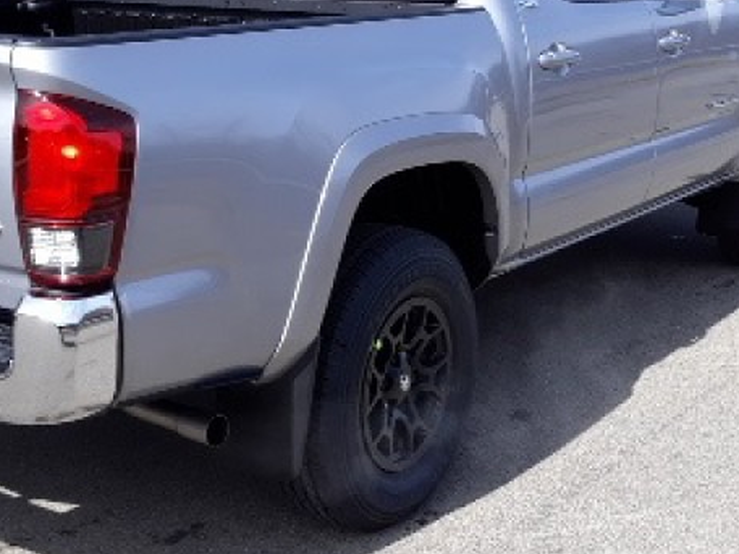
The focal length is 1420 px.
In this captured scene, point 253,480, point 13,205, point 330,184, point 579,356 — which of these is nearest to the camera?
point 13,205

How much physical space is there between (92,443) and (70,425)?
19cm

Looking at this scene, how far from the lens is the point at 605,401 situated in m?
5.13

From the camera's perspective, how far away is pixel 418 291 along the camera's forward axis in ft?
13.1

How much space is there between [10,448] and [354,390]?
133cm

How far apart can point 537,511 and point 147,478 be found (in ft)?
3.78

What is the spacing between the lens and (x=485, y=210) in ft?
14.3

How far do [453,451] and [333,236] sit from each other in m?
0.99

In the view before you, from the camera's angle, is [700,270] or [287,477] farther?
[700,270]

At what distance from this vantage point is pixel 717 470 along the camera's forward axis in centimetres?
449

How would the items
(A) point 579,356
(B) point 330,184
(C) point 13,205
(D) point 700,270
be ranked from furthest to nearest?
(D) point 700,270, (A) point 579,356, (B) point 330,184, (C) point 13,205

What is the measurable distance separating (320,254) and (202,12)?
158 centimetres

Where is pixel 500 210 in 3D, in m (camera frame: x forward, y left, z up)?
(4.38, -0.40, 0.20)

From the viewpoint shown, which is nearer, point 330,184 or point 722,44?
point 330,184

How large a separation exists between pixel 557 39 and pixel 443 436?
1.38 metres

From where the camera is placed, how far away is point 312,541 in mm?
3950

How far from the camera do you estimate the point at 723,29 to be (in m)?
6.04

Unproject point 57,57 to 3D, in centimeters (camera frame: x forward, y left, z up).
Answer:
(286, 64, 45)

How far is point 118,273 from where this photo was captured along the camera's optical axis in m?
3.02

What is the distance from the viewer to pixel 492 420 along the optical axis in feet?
16.1

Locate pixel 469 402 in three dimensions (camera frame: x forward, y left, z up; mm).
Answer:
(4314, -295, -373)

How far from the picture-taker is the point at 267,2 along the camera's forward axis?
461cm

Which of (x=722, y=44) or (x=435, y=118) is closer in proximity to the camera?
(x=435, y=118)
